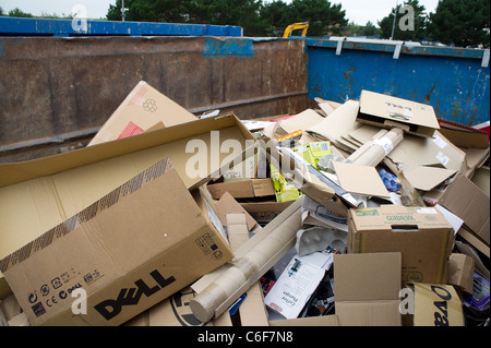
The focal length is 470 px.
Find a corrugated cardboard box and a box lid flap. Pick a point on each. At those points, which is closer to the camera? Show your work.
Corrugated cardboard box: at (141, 115), depth ~ 215.0 cm
Box lid flap: at (397, 109), depth ~ 257.8 cm
Depths: 215.0 < 257.8
Closer: corrugated cardboard box
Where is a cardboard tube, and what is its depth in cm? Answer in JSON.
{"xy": [246, 267], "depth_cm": 165.7}
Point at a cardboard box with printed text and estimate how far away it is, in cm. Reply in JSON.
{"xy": [405, 239], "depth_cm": 160.0}
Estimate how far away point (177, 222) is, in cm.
148.9
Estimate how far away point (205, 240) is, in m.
1.536
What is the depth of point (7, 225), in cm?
164.3
